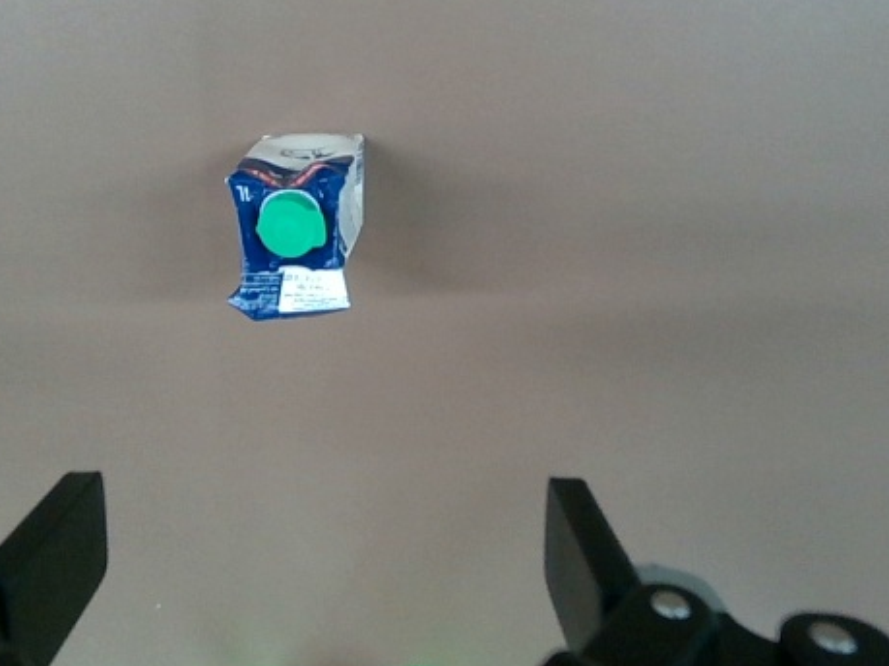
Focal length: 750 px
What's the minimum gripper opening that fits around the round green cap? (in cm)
around 3.5 centimeters
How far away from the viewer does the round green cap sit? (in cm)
around 37.1 centimeters
